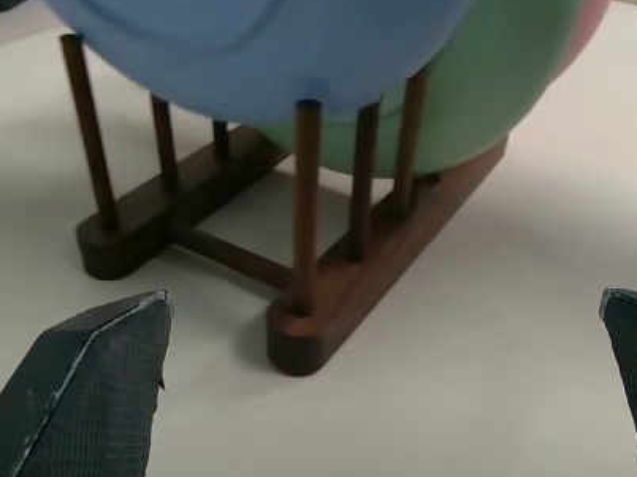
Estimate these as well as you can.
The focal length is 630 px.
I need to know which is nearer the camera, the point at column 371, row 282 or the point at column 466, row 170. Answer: Between the point at column 371, row 282 and the point at column 466, row 170, the lens is nearest to the point at column 371, row 282.
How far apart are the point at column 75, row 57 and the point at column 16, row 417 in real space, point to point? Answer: In the real scene, the point at column 75, row 57 and the point at column 16, row 417 are separated by 17.7 cm, point to point.
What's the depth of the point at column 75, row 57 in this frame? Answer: The estimated depth of the point at column 75, row 57 from the camera is 21.2 cm.
